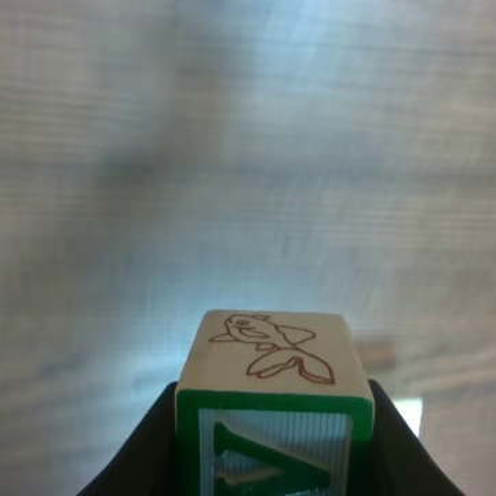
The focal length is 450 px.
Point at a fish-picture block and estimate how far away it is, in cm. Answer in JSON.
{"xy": [273, 398], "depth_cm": 7.2}
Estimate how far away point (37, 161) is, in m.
0.176
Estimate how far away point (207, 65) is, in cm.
17.1
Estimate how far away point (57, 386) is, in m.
0.210
